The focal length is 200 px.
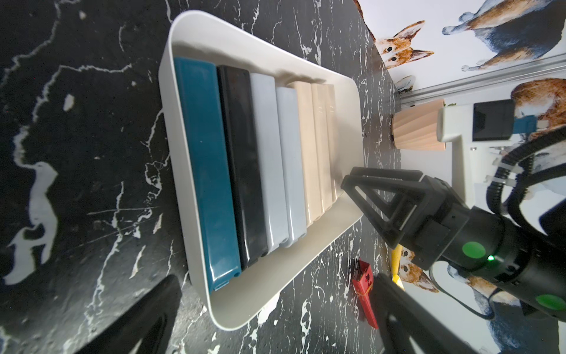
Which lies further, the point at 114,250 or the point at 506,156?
the point at 506,156

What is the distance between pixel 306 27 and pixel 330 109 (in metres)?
0.121

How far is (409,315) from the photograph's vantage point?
7.3 cm

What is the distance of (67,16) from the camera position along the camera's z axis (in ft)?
0.336

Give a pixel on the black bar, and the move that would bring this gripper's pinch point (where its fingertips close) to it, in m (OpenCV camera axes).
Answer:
(242,165), offset (-0.024, -0.055, 0.041)

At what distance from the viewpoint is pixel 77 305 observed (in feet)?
0.340

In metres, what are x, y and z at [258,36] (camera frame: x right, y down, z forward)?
(-0.018, -0.130, 0.201)

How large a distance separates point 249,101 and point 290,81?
0.298ft

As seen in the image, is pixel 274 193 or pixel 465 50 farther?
pixel 465 50

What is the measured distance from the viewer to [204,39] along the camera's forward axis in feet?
0.430

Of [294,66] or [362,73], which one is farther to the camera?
[362,73]

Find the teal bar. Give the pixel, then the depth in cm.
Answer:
(208, 171), 12.0 cm

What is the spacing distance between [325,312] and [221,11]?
1.205ft

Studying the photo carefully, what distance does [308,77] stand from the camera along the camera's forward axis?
21.6 centimetres

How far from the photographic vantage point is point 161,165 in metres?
0.135

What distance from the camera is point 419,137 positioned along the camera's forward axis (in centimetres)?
53.6

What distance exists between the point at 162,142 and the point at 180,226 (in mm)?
57

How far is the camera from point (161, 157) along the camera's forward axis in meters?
0.135

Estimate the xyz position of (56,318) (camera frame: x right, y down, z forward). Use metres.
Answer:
(-0.110, 0.068, 0.099)
